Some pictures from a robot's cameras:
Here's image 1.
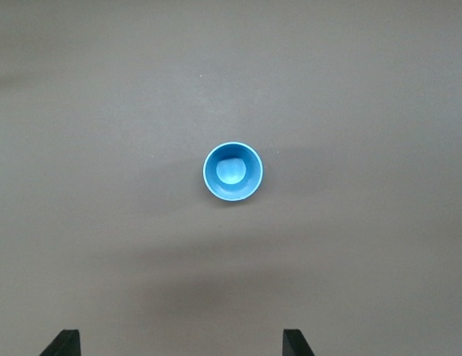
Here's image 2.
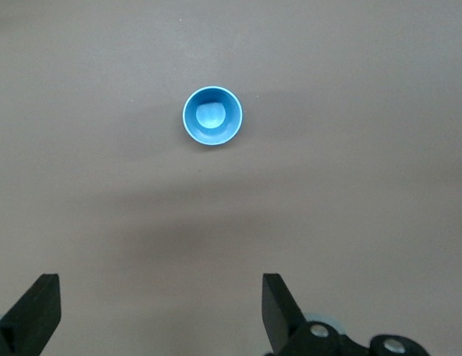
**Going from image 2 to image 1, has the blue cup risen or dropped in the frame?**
Dropped.

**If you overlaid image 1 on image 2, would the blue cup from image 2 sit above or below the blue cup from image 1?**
Above.

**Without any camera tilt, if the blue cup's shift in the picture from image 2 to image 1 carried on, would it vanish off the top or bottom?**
Bottom.

